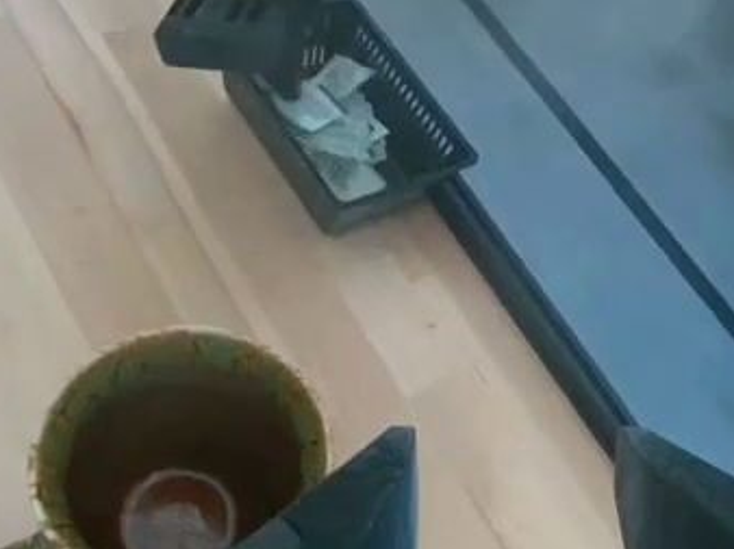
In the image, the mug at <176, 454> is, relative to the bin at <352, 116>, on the left.
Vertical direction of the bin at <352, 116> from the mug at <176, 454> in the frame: up
